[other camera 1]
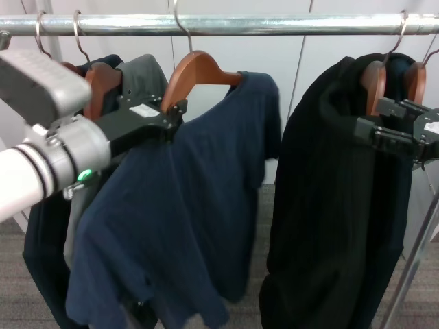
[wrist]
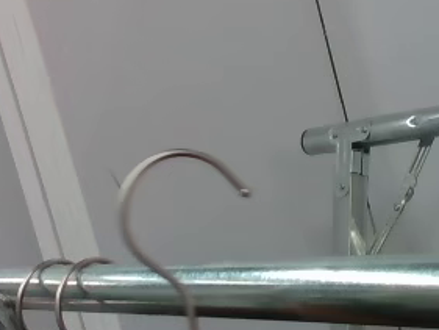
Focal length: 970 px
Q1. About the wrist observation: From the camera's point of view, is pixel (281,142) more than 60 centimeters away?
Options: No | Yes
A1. Yes

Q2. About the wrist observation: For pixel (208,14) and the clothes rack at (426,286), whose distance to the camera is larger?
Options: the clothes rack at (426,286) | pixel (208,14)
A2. pixel (208,14)

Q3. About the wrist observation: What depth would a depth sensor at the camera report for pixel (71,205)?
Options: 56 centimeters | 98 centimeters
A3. 98 centimeters

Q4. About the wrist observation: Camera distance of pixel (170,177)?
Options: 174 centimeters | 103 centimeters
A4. 103 centimeters

